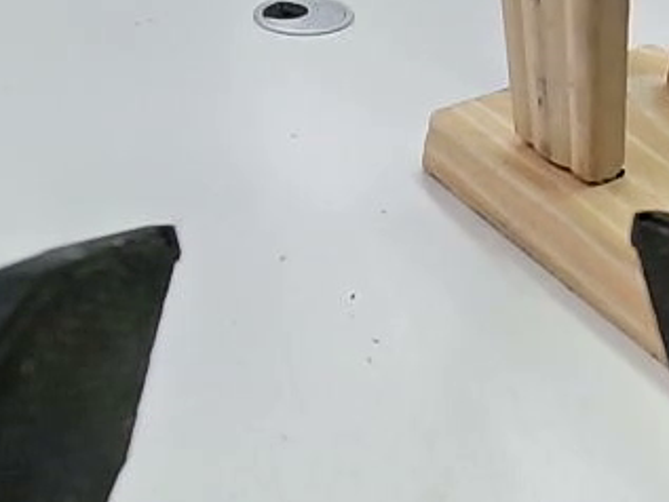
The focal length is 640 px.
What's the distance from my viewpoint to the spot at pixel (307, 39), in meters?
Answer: 0.364 m.
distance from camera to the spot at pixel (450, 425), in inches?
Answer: Approximately 7.0 in.
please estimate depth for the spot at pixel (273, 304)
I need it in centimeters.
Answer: That's 20.8 cm.
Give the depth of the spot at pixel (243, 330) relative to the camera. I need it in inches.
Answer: It's roughly 7.9 in from the lens.
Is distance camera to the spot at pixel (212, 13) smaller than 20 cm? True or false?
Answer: false
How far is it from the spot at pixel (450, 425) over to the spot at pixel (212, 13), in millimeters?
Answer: About 300 mm, straight-line.
